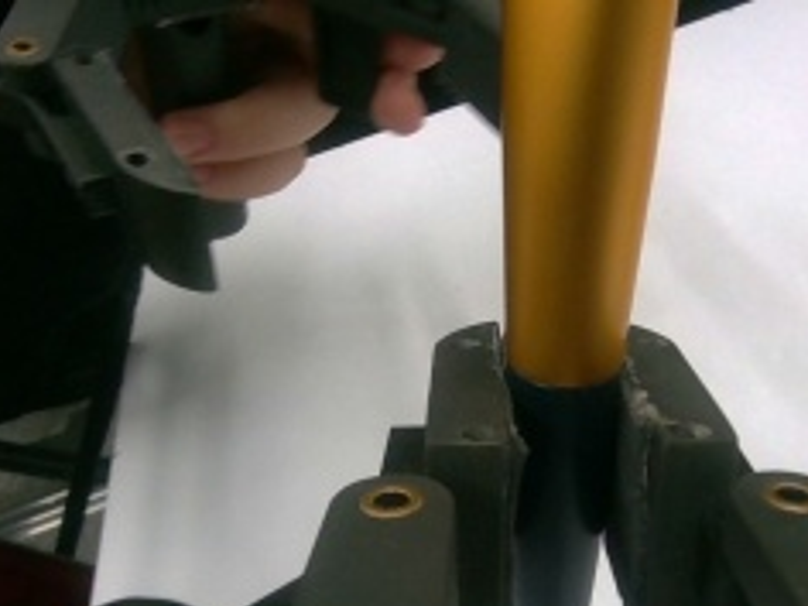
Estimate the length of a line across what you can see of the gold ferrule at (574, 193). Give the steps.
Physical size ~ 1.5 cm
Endpoints: (505, 193), (648, 193)
Size in the image = 648 - 505 = 143 px
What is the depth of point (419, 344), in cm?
29.4
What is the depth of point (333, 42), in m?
0.193
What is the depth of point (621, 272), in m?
0.085
